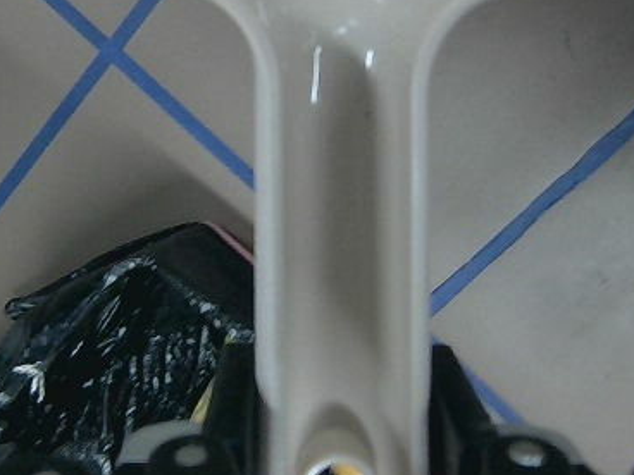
Which is farther away in this picture, pixel (274, 81) or pixel (493, 271)?
1) pixel (274, 81) 2) pixel (493, 271)

2) pixel (493, 271)

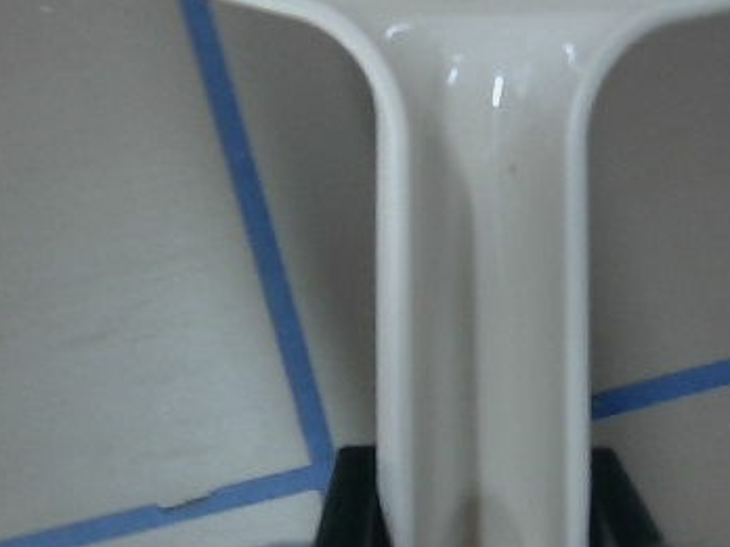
Which is farther away in this picture, pixel (282, 40) or pixel (384, 499)?
1) pixel (384, 499) 2) pixel (282, 40)

2) pixel (282, 40)

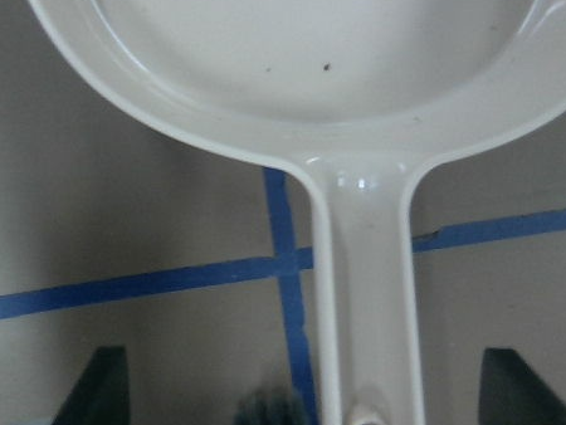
Which is farther away in this picture, pixel (484, 191) or pixel (103, 13)?
1) pixel (103, 13) 2) pixel (484, 191)

2) pixel (484, 191)

